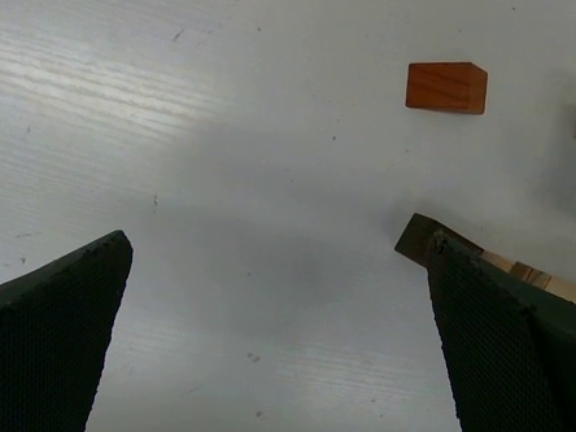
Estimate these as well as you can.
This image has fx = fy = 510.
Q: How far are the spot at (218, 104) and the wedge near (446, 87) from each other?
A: 14.6 centimetres.
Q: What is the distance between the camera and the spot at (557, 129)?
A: 36.0 centimetres.
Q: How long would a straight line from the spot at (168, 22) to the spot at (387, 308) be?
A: 23.6 centimetres.
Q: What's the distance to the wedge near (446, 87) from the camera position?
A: 32.1 centimetres.
